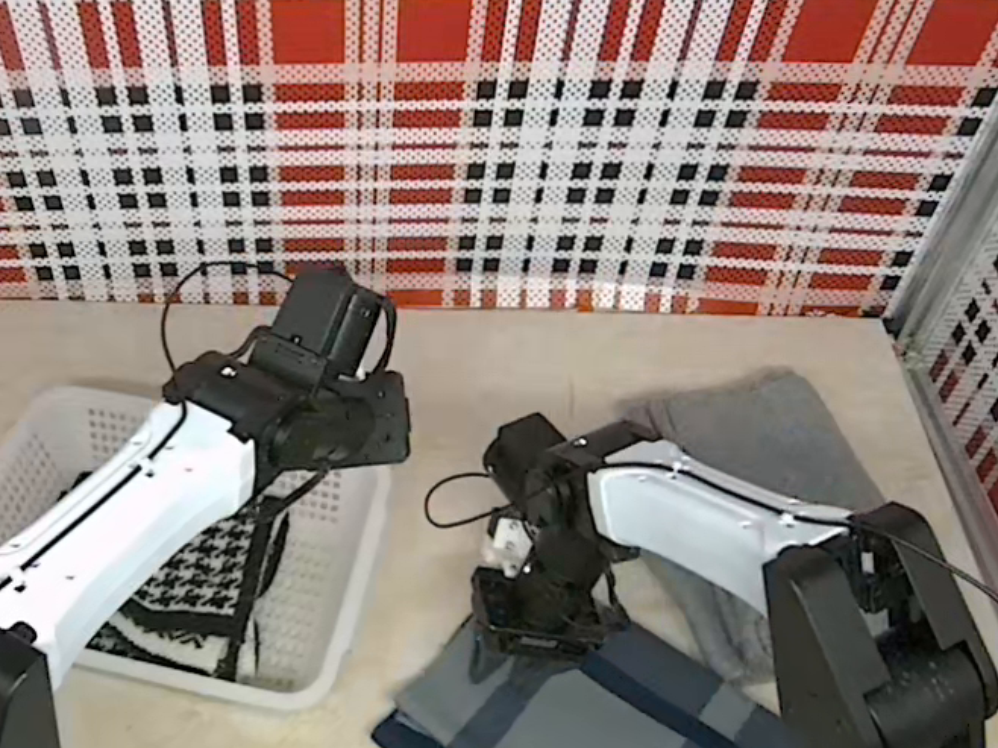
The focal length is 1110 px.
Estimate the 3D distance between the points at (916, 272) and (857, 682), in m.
0.83
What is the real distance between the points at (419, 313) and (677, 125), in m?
0.34
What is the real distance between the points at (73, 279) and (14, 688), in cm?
85.3
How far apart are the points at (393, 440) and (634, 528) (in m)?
0.18
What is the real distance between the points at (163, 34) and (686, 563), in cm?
67.0
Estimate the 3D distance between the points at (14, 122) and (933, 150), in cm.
91.4
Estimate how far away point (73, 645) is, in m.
0.52
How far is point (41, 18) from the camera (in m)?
1.00
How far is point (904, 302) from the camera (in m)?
1.24
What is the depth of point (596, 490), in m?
0.73
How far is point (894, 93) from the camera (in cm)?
106.6
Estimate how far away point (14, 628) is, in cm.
50.2
